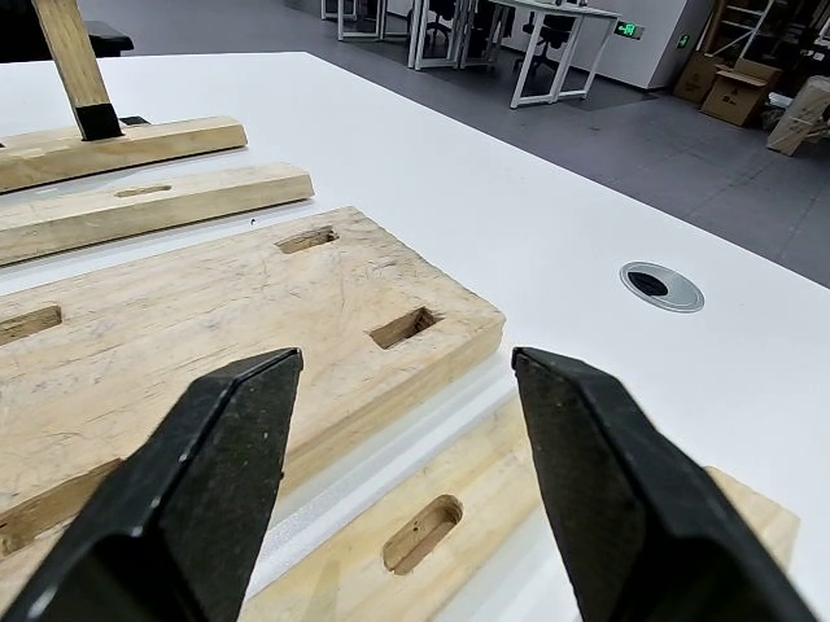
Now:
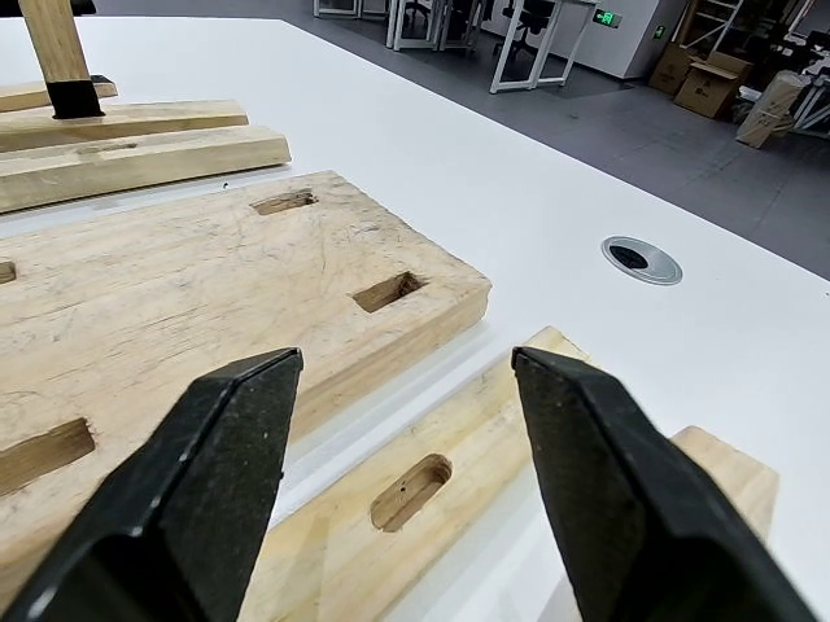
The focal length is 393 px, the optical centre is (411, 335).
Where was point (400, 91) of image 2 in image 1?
[419, 119]
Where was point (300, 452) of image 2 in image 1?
[316, 490]
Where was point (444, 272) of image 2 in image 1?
[458, 307]
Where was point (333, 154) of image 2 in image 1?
[354, 186]
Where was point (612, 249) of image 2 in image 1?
[631, 275]
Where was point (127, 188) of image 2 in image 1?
[163, 227]
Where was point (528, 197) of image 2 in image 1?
[545, 223]
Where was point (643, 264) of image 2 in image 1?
[663, 291]
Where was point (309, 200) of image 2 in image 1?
[330, 236]
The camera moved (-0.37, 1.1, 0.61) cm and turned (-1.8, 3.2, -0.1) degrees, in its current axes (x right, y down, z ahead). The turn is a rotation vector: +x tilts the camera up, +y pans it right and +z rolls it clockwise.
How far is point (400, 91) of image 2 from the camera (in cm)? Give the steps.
Same point in image 1: (419, 119)
Lens distortion: small
With the camera's turn undone = (419, 119) rotated by (1.8, -3.2, 0.1) degrees = (397, 103)
Parallax in y = 103 - 91 = 12 px
Pixels from centre = 103 - 335 = -232 px
Depth = (focal length * move down - pixels from centre * move ahead) / parallax = (393 * 1.1 - (-232) * 0.61) / 12 = (432.3 - (-141.52)) / 12 = 573.82 / 12 = 47.8 cm
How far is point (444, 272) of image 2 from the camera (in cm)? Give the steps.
Same point in image 1: (458, 307)
Lens distortion: small
With the camera's turn undone = (458, 307) rotated by (1.8, -3.2, 0.1) degrees = (436, 295)
Parallax in y = 295 - 272 = 23 px
Pixels from centre = 295 - 335 = -40 px
Depth = (focal length * move down - pixels from centre * move ahead) / parallax = (393 * 1.1 - (-40) * 0.61) / 23 = (432.3 - (-24.4)) / 23 = 456.7 / 23 = 19.9 cm
